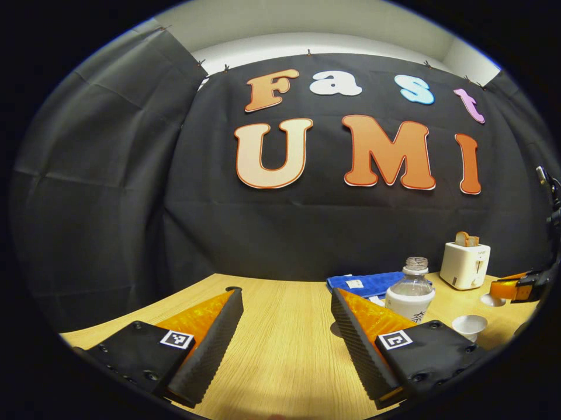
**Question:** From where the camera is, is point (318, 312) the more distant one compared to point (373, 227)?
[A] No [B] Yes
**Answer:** [A]

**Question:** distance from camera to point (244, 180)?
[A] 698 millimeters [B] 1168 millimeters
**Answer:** [A]

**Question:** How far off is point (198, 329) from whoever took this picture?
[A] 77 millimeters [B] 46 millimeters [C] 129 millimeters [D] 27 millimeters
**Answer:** [A]

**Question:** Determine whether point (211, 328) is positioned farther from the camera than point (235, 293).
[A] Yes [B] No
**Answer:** [B]

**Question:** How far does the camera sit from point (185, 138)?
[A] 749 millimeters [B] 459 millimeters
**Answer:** [A]

